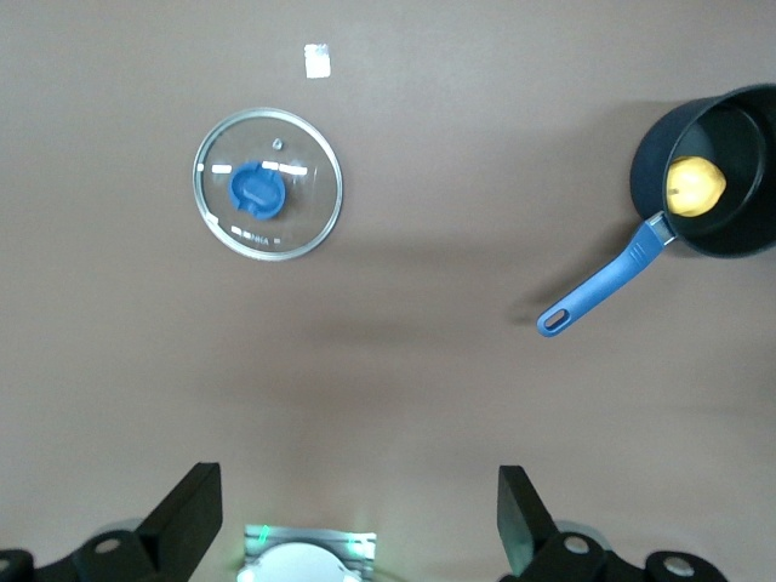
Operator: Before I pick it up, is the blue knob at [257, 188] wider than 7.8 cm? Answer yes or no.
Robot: no
